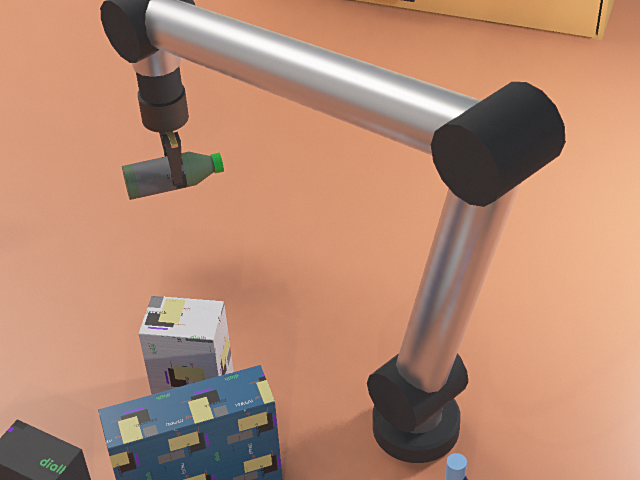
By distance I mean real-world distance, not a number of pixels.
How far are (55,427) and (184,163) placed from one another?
417mm

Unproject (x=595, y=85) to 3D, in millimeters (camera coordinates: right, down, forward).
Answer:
(496, -278, 2048)

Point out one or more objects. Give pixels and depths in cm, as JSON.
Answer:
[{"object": "box", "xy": [184, 342], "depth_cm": 143.7}]

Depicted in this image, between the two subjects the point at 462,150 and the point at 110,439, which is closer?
the point at 462,150

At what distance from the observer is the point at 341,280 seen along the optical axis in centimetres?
171.2

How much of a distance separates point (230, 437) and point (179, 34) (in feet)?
1.616

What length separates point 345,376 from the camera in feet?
5.171

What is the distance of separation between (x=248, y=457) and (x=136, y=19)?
56.5 cm

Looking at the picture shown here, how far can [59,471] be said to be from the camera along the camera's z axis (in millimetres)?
1381

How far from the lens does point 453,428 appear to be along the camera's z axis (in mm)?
1462

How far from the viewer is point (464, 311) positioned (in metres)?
1.263

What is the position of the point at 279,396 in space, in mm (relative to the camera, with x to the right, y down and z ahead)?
(-55, 214, 1555)

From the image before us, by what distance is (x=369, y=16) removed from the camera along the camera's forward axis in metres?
2.239

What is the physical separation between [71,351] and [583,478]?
729mm

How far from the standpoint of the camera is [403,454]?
4.774ft

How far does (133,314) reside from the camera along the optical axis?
5.499ft

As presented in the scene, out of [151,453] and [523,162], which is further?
[151,453]

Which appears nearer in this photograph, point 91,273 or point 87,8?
point 91,273
